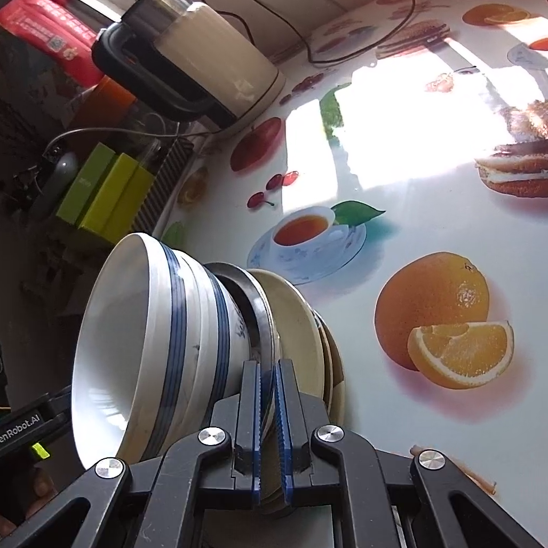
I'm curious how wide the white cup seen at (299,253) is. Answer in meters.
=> 0.060 meters
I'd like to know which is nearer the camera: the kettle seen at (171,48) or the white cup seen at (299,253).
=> the white cup
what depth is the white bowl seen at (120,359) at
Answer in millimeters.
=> 172 millimeters
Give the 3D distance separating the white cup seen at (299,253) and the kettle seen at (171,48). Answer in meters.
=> 0.315 meters
